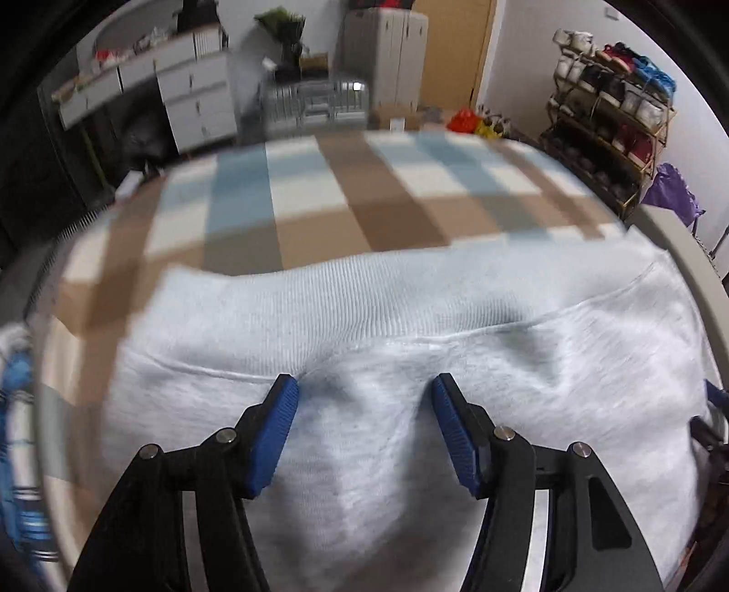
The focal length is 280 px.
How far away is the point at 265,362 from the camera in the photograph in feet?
0.391

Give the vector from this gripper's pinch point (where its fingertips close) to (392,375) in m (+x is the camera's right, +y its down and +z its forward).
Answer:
(0.012, -0.008, -0.018)

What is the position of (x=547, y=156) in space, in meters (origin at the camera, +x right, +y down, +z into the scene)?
(0.332, -0.282, 0.373)

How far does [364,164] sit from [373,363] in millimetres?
237

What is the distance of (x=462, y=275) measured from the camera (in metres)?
0.139

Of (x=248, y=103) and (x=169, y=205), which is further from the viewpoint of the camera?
(x=248, y=103)

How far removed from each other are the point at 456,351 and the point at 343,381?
52 mm

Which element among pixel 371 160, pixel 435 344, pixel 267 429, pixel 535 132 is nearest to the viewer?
pixel 267 429

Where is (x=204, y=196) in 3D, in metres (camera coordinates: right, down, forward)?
(-0.160, -0.115, 0.230)

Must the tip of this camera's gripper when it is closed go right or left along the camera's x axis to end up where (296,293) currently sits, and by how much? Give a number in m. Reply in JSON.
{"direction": "left", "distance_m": 0.034}

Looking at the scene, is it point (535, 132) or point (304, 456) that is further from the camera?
point (535, 132)

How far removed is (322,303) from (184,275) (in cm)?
9.1

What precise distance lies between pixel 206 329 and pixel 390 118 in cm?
130.2

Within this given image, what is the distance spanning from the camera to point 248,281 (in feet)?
0.464

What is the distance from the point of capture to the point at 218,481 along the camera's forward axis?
0.053 meters

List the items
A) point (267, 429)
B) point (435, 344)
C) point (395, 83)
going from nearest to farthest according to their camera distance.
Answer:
point (267, 429) → point (435, 344) → point (395, 83)

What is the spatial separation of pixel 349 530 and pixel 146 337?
0.132 metres

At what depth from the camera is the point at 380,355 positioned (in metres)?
0.114

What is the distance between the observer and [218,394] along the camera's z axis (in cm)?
11.0

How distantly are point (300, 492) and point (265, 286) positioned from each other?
0.329ft

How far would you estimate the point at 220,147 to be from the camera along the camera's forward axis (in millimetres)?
1091

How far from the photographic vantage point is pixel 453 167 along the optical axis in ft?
0.931

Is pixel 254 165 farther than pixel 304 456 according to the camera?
Yes

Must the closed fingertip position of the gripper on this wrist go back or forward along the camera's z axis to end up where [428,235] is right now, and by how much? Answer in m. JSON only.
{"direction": "forward", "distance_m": 0.080}

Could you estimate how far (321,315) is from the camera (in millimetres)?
130

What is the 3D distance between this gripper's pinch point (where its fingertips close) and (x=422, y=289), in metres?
0.053

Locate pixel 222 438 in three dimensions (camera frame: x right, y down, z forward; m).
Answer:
(-0.042, 0.037, 0.068)
